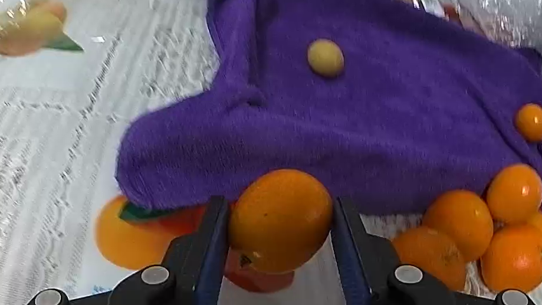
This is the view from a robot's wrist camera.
Quick check: the orange wider than 3 inches? no
